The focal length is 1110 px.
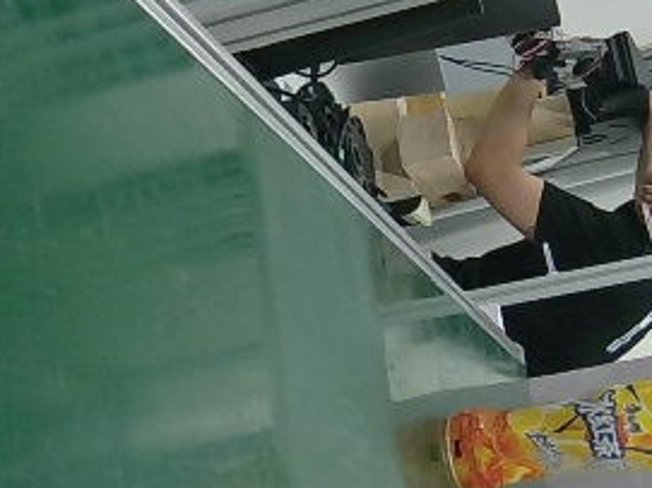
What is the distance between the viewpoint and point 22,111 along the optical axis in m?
0.311

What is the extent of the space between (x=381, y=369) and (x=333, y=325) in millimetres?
115

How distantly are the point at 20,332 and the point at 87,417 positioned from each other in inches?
1.47

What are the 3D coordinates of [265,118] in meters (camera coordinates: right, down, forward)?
(-0.030, -0.062, 0.559)

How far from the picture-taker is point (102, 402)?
32.0 centimetres

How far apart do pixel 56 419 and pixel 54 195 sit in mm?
65

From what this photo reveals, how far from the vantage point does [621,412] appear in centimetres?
91.0

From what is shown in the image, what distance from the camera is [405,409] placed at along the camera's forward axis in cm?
74.3

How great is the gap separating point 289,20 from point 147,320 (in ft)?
1.321

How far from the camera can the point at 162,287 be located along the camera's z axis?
382mm

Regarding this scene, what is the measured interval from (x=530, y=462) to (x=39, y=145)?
0.672 meters

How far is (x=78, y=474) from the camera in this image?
0.977 ft

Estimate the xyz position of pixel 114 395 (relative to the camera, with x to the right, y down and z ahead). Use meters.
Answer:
(-0.062, 0.045, 0.328)

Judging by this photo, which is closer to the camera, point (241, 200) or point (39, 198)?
point (39, 198)

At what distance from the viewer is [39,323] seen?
29.4 cm

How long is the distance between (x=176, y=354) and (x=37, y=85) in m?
0.106

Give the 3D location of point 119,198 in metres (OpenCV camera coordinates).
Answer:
(-0.067, -0.015, 0.362)

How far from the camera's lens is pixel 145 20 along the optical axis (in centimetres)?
42.0

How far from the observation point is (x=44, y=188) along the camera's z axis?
314 millimetres
